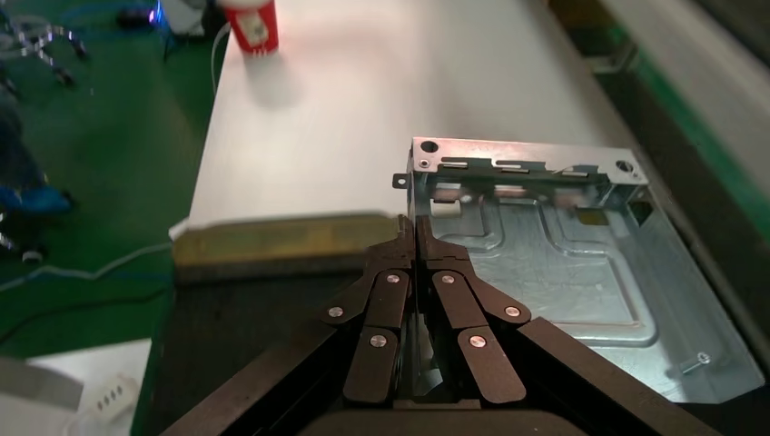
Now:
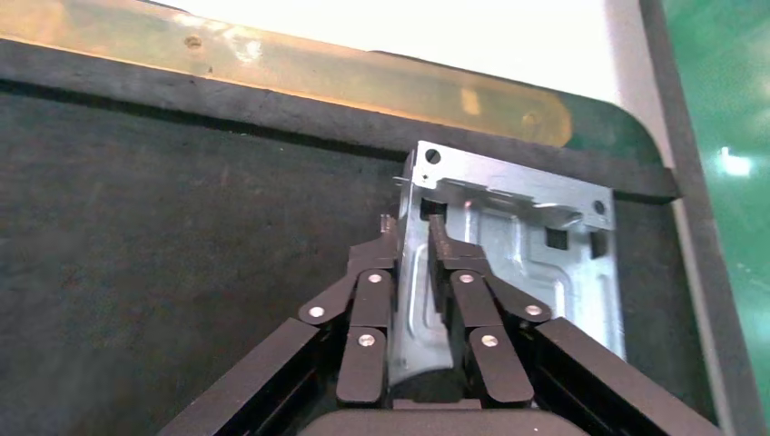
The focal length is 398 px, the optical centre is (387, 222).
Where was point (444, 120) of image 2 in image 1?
hidden
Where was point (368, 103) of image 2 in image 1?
hidden
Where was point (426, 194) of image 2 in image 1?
moved
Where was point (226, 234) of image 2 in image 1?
hidden
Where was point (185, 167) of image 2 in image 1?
hidden
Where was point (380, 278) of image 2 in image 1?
on the gripper
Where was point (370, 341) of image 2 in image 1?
on the gripper
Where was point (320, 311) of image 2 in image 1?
on the gripper
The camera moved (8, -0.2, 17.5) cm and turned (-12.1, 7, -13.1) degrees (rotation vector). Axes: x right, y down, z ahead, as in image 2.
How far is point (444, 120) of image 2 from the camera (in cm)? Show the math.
Match in image 1: hidden, so can't triangulate
Depth by eye: about 21.7 cm
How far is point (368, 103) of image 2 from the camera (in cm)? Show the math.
Match in image 1: hidden, so can't triangulate
Depth by eye: about 20.9 cm
